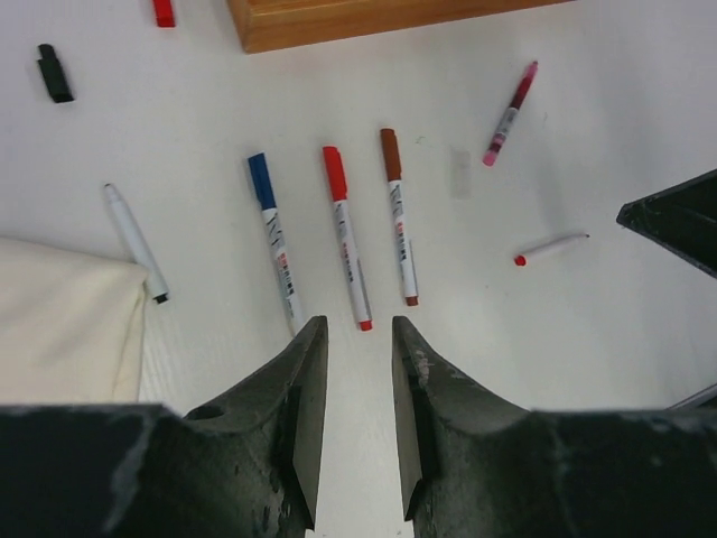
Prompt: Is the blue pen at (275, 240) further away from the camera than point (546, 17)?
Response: nope

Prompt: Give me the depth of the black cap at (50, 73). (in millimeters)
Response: 267mm

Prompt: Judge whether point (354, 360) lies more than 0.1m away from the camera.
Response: yep

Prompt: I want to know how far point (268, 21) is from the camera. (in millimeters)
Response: 288mm

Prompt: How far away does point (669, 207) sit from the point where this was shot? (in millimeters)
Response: 253mm

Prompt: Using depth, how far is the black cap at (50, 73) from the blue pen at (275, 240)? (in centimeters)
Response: 17.0cm

